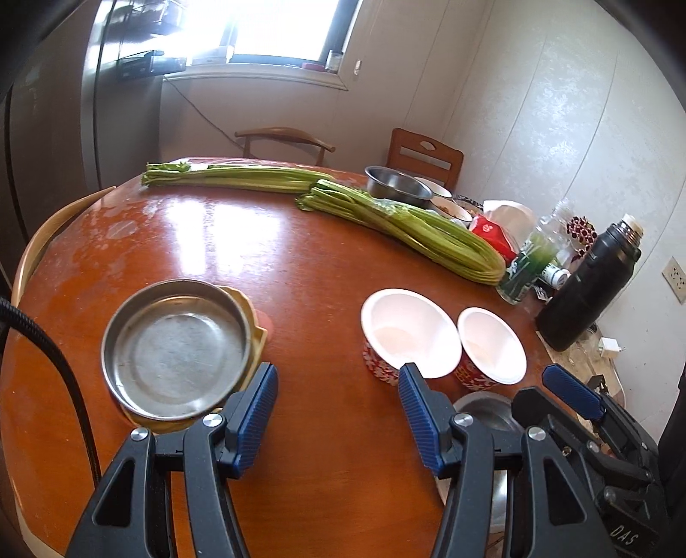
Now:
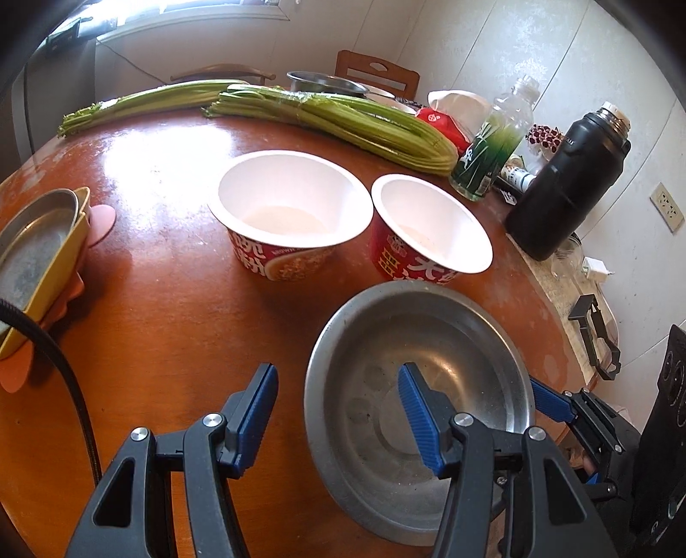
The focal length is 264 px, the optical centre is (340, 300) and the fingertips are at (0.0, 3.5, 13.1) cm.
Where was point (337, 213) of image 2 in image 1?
[431, 340]
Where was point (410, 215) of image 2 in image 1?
[474, 334]
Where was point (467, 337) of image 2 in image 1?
[506, 423]
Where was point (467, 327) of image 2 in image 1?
[509, 418]
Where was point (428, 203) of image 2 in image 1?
[487, 326]
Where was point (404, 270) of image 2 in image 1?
[472, 380]
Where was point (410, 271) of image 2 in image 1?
[476, 381]
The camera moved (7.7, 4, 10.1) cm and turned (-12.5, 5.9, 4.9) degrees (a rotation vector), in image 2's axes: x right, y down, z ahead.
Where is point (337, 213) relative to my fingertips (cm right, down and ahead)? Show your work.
Same point in image 1: (431, 340)
Lens distortion: too large to triangulate
Depth by eye ≈ 19.2 cm
Right of the camera ≈ -0.2 cm
Down from the camera ≈ -6.5 cm
From the fingertips = (right, down, depth) − fingertips = (-0.2, -6.5, 19.2) − (0.0, 3.5, 13.1) = (-0.2, -10.0, 6.1) cm
Would the fingertips close on that exact spot? no
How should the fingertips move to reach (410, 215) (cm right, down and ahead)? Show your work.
Same point in image 1: (474, 334)
Lens distortion: too large to triangulate
Depth by eye ≈ 23.5 cm
Right of the camera ≈ 6.6 cm
Down from the camera ≈ -8.0 cm
From the fingertips = (right, down, depth) − fingertips = (6.6, -8.0, 23.5) − (0.0, 3.5, 13.1) = (6.6, -11.5, 10.4) cm
Would the fingertips close on that exact spot? no
